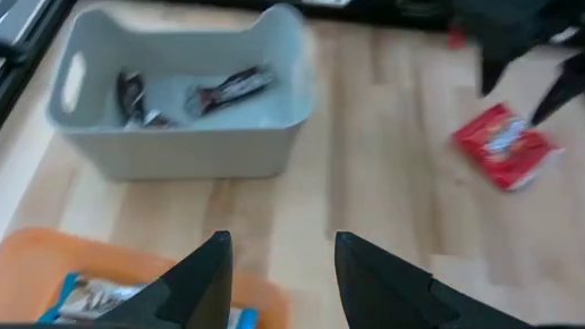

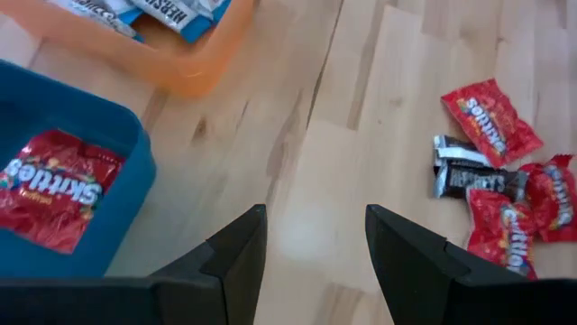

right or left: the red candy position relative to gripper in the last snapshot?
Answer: Right
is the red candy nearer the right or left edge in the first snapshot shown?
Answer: Right
